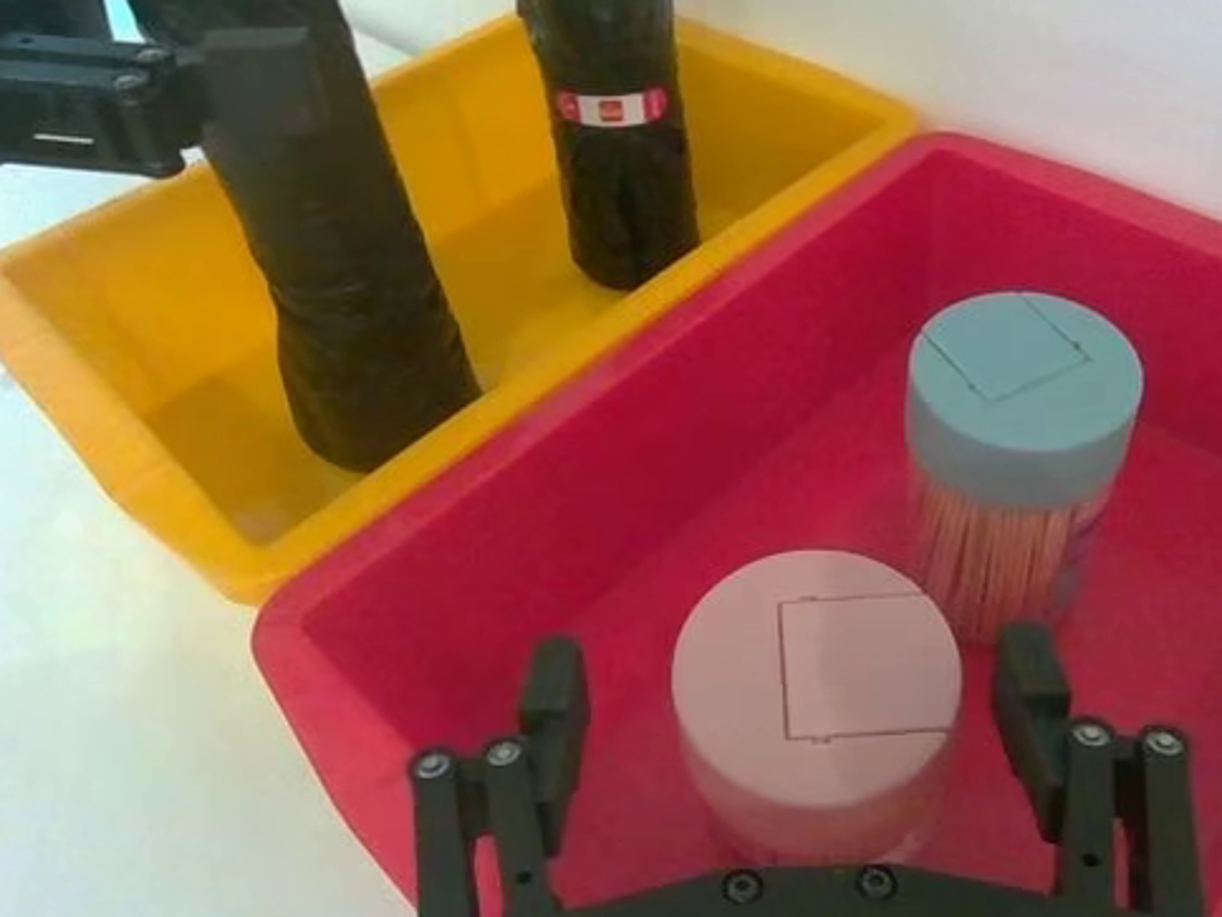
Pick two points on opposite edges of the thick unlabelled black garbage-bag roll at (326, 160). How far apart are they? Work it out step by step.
True size ≈ 3.9 cm
Opposite edges: (231, 199), (383, 137)
Size in the image = √((383 − 231)² + (199 − 137)²) = 164 px
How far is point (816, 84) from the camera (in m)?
0.32
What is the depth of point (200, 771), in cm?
24.4
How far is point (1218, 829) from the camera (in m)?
0.22
